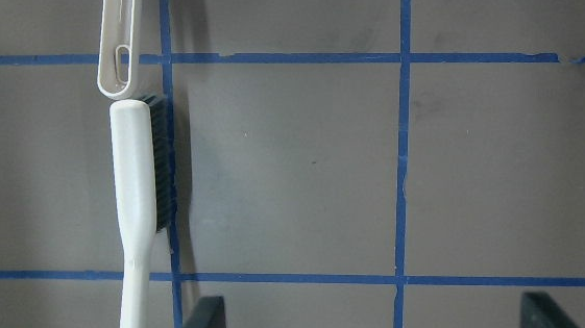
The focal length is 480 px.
To tow the dustpan handle at (120, 23) closer to the centre of the photo, which side of it should the rope be tied to, left or right?
a. left b. right
=> b
Rotating the picture 90 degrees counterclockwise, which would sit farther right, the dustpan handle at (120, 23) or the white brush handle at (129, 115)?
a. the white brush handle b. the dustpan handle
=> a
To get the dustpan handle at (120, 23) farther from the gripper, should someone slide it left or right in the camera image?
a. right b. left
=> b
